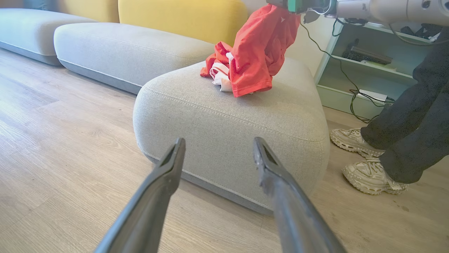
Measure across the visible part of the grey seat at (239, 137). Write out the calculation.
Actual size ~ 56.1 cm
Opposite edges: (137, 142), (328, 133)
Size in pixels = sqrt((328 - 137)**2 + (142 - 133)**2) = 191 px
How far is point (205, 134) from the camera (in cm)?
44.4
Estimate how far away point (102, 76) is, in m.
1.113
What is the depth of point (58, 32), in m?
1.107
